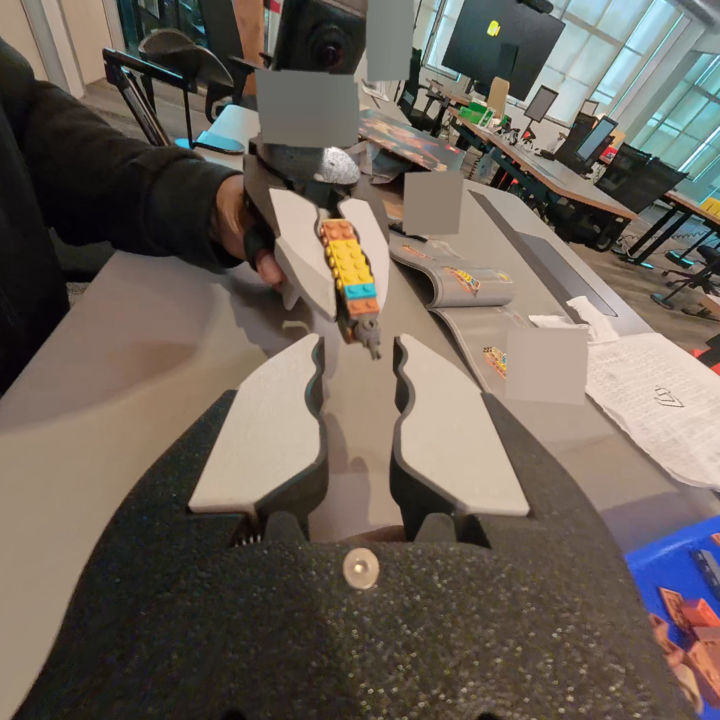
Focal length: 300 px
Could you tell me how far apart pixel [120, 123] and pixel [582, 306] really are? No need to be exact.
3.27 m
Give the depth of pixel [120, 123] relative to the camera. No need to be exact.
2.26 m
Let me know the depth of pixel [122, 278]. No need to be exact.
0.26 m
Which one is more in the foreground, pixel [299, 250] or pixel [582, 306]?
pixel [299, 250]
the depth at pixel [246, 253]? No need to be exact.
0.20 m
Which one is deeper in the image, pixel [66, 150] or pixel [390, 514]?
pixel [66, 150]
